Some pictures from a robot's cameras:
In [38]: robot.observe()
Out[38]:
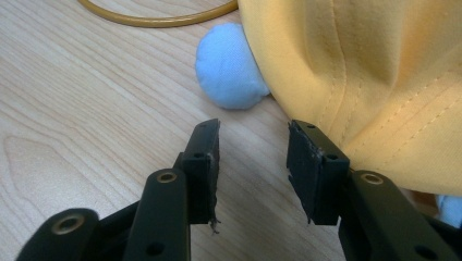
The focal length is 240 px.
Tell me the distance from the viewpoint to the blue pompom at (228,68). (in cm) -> 10.8
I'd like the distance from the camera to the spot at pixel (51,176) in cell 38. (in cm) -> 10.9
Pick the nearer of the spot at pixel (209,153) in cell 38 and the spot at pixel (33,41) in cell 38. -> spot at pixel (209,153) in cell 38
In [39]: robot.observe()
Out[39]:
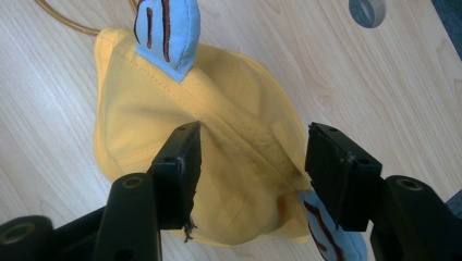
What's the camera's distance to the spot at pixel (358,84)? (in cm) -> 26.7
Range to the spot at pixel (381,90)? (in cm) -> 27.3
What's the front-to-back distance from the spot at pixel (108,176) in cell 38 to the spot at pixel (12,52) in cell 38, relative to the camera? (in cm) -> 3.2
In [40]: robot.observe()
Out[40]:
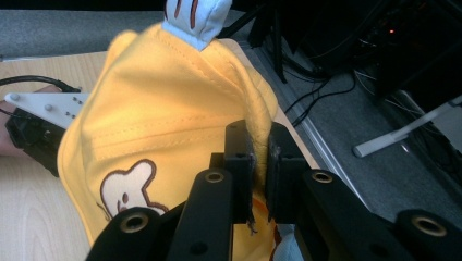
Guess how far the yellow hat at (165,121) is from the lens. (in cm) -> 11.9
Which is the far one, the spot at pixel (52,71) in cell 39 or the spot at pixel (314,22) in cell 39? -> spot at pixel (314,22) in cell 39
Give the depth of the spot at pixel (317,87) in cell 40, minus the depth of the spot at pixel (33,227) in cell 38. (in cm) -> 148.9
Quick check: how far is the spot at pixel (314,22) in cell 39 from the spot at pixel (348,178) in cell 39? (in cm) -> 23.5
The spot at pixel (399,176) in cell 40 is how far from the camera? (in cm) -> 136.9
